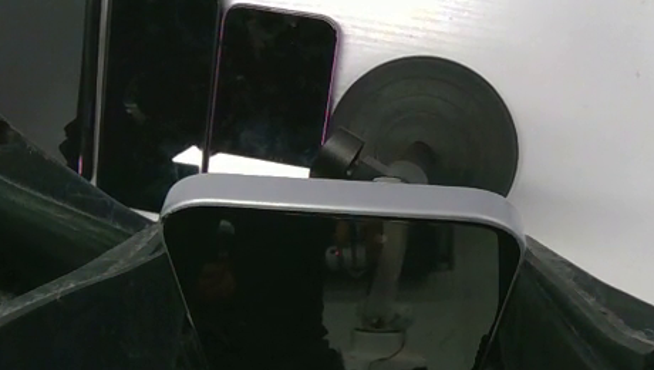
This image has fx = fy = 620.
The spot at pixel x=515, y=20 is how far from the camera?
approx. 344 millimeters
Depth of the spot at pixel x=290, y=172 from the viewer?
approx. 376 millimeters
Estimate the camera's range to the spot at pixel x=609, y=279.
approx. 366 millimeters
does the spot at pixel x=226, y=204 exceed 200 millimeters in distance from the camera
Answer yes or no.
no
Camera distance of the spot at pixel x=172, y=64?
approx. 374 millimeters
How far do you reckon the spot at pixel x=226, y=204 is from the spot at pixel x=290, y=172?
approx. 265 millimeters
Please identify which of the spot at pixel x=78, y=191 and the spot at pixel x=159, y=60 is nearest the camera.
the spot at pixel x=78, y=191
